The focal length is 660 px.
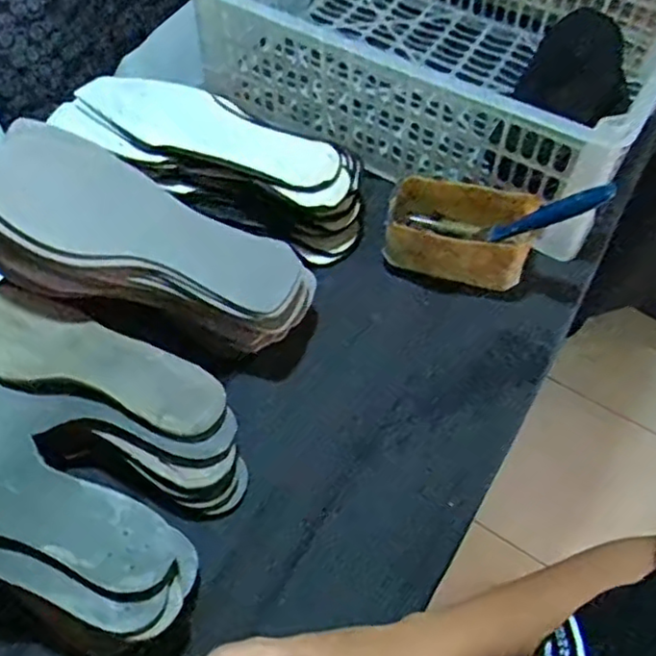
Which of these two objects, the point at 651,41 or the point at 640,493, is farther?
the point at 640,493

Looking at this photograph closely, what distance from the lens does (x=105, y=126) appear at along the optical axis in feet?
2.045

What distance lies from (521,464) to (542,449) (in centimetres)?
5.6

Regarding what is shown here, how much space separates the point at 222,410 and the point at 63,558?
0.141 metres

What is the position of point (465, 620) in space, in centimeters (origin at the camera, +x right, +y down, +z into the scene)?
(8.2, 17.4, 39.4)

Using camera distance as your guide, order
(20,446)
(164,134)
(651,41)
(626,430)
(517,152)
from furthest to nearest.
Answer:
(626,430) > (651,41) > (164,134) > (517,152) > (20,446)

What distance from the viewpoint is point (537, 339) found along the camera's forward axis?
0.589 m

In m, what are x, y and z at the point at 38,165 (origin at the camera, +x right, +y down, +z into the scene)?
(-0.212, -0.119, 0.486)

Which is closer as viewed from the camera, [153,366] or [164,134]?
[153,366]

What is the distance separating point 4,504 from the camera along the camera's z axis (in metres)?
0.433

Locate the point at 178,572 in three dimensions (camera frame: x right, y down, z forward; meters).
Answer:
(-0.098, 0.161, 0.435)

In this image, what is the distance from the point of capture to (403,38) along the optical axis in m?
0.800

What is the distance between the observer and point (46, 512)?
42.7cm

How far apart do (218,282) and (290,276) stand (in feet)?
0.187

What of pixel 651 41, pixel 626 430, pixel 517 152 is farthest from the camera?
pixel 626 430

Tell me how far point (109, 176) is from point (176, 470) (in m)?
0.226

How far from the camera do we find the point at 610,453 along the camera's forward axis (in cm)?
139.6

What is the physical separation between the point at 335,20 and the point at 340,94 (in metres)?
0.222

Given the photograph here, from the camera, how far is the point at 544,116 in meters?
0.512

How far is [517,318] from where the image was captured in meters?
0.591

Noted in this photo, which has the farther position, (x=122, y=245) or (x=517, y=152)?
(x=517, y=152)

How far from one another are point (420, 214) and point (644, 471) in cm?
103.2

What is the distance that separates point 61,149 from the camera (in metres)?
0.491
